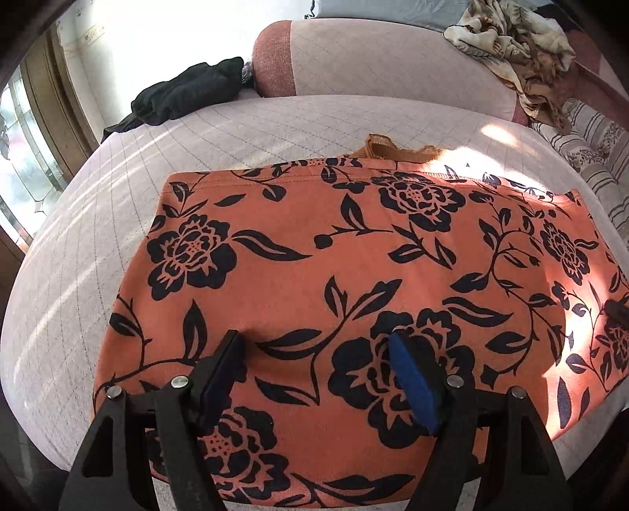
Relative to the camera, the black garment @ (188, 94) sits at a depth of 0.355 m.
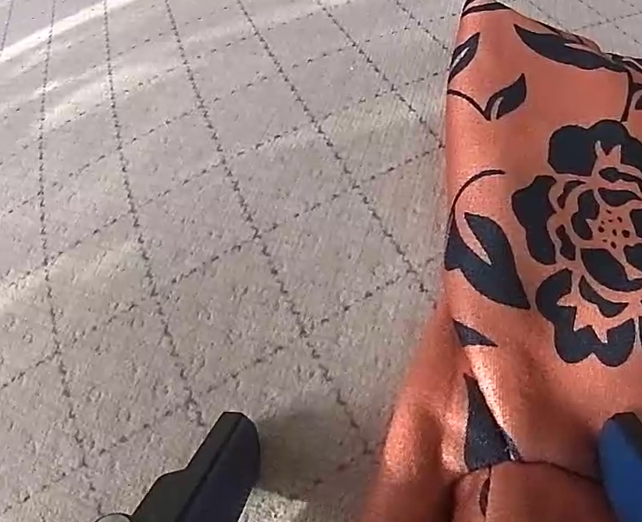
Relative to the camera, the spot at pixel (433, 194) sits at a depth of 0.161 m.
